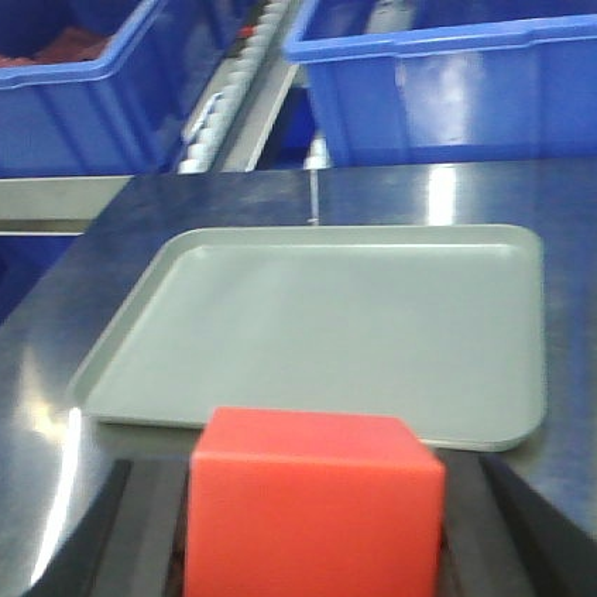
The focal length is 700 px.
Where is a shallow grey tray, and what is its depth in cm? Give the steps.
Position in the image: (318, 325)
Endpoints: (95, 344), (544, 336)
Size in the image = sqrt((544 - 95)^2 + (344 - 336)^2) = 449 px
Physical size: about 34.6 cm
Distance from the camera = focal length * physical size / size in the image = 700 * 34.6 / 449 = 53.9 cm
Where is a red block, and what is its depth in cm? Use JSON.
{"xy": [311, 524], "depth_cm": 9.4}
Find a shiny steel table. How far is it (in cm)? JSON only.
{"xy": [9, 425], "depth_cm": 55.0}
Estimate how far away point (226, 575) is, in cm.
8.5
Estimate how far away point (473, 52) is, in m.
0.642
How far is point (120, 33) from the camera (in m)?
0.813
